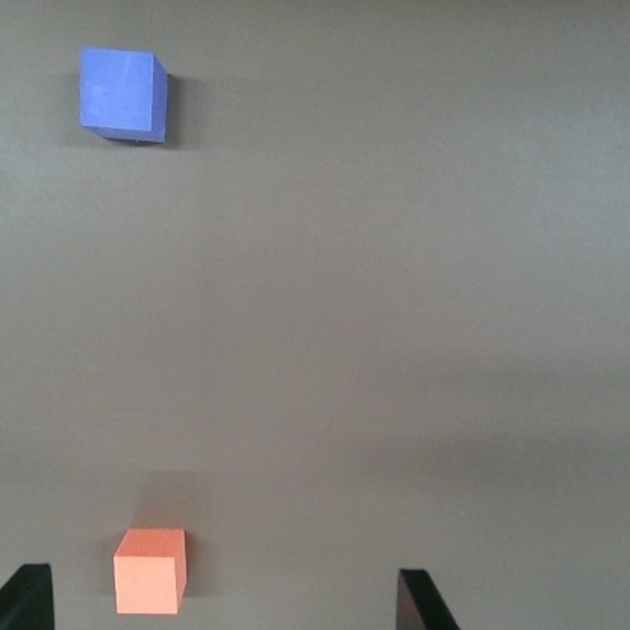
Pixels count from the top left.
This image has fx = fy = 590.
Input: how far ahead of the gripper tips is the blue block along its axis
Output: ~35 centimetres.
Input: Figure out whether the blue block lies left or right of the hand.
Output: Left.
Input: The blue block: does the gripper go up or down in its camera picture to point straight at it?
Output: Up.
